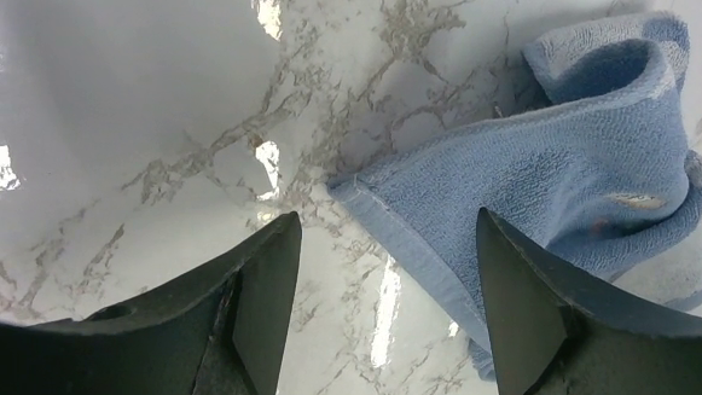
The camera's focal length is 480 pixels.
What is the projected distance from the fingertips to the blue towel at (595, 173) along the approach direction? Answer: 40 millimetres
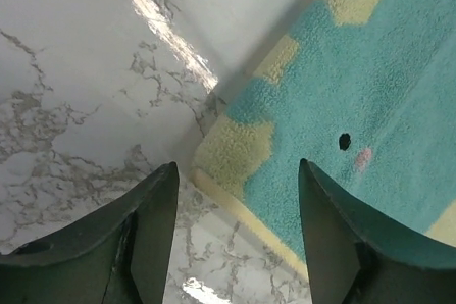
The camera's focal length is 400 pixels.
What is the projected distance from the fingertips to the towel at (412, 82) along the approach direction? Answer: 65 millimetres
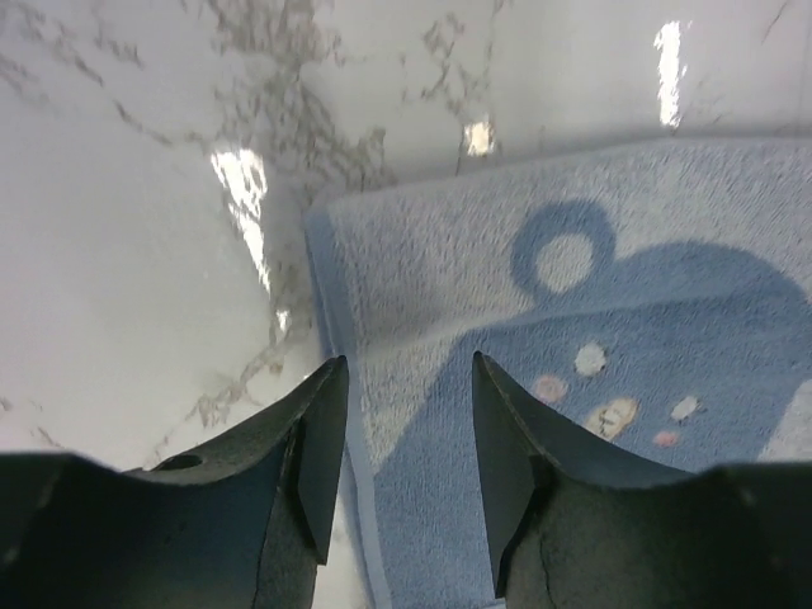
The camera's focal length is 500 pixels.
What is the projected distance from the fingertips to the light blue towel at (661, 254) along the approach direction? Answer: 45 millimetres
